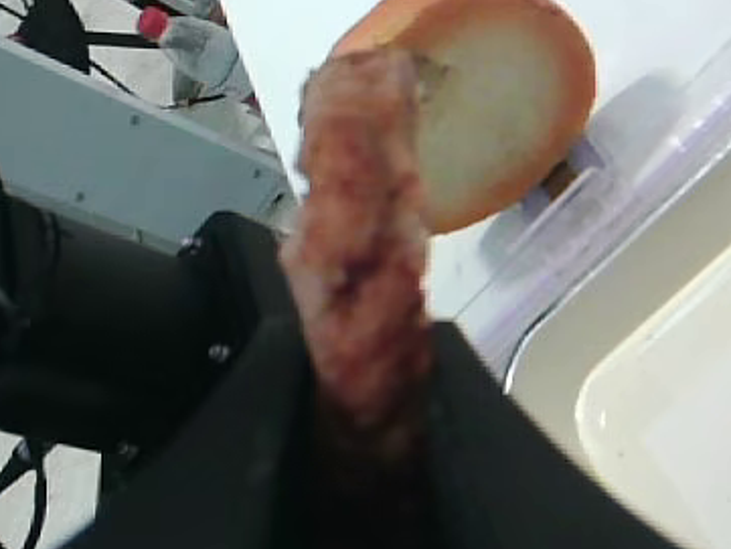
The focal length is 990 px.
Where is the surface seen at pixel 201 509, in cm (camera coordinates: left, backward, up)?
(1.3, -7.8, -1.8)

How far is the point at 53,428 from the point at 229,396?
0.375 meters

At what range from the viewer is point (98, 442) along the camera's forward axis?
0.463 meters

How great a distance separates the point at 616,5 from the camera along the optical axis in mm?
355

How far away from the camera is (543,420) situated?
31.3 centimetres

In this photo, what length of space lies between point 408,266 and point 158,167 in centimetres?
93.3

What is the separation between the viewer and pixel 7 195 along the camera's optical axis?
0.434 m

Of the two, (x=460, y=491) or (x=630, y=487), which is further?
(x=630, y=487)

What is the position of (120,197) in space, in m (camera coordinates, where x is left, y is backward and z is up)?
(0.250, -1.004, 0.079)

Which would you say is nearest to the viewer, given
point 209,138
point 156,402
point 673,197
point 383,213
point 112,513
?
point 112,513

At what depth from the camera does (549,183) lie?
345 millimetres

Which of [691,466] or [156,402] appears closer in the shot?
[691,466]

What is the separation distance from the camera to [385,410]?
102 millimetres

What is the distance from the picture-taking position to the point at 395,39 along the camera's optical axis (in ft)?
0.927

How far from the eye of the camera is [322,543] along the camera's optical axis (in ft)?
0.353

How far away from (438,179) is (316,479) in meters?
0.227

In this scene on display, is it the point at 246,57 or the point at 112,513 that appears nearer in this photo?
the point at 112,513

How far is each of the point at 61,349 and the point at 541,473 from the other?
358 millimetres

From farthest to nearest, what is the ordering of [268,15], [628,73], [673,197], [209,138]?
1. [209,138]
2. [268,15]
3. [628,73]
4. [673,197]

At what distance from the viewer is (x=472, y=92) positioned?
305 mm

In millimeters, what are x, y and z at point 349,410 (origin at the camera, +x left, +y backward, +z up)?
(2, -102, -14)

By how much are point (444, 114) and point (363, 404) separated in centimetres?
21.7

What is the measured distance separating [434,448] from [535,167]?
25.4 centimetres
